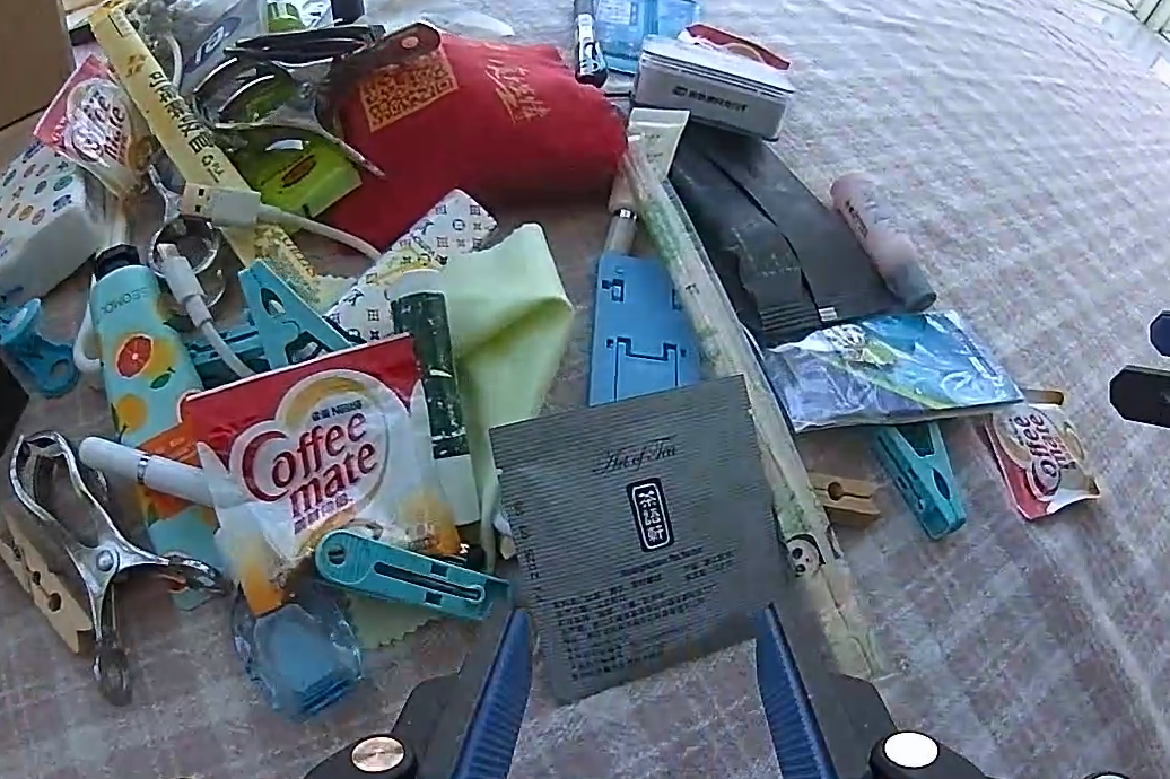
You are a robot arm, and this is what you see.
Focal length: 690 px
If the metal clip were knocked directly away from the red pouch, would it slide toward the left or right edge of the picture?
left
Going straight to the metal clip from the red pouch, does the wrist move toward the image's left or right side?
left
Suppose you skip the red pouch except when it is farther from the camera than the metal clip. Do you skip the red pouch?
no
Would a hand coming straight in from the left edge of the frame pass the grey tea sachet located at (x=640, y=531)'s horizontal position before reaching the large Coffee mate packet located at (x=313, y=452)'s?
no
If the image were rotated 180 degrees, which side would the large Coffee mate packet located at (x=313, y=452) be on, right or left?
right
